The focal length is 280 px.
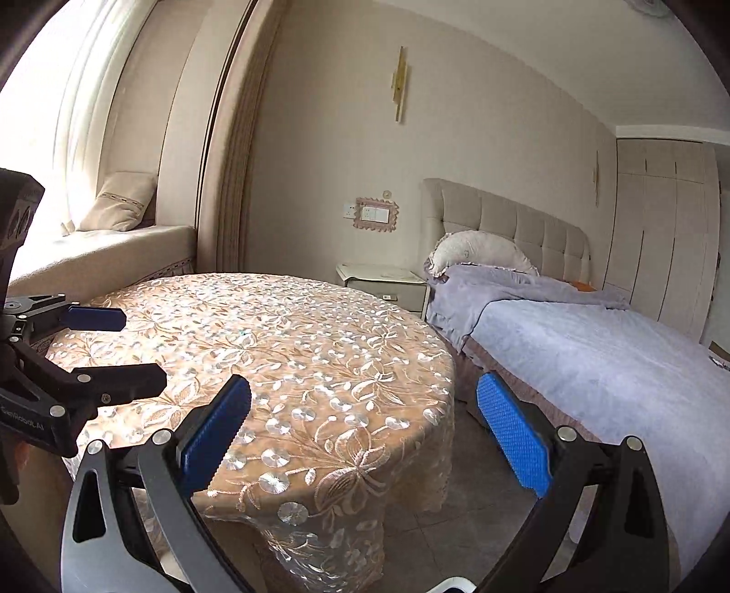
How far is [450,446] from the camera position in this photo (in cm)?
36.4

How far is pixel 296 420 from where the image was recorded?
0.266 m

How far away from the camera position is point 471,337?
1.140 meters

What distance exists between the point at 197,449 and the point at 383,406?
0.263 metres

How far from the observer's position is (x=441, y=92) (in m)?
1.508

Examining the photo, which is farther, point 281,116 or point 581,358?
point 281,116

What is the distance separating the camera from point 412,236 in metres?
1.781

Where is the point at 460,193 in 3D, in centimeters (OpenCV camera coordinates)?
(63.4, -70.2, 168.3)

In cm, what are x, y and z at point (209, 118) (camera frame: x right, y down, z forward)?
(-73.2, -86.1, 97.1)

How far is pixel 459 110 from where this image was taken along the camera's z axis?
157.0 cm

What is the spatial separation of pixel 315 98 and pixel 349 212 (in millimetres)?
785

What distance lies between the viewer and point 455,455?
0.867 m

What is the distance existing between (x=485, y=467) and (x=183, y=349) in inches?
38.71

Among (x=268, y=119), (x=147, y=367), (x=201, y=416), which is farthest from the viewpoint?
(x=268, y=119)

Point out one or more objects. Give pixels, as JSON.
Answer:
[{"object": "window seat", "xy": [105, 247]}, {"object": "cushion", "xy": [121, 201]}]

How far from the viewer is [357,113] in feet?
4.826

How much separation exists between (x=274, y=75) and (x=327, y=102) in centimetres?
39.8

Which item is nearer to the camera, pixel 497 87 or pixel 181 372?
pixel 181 372
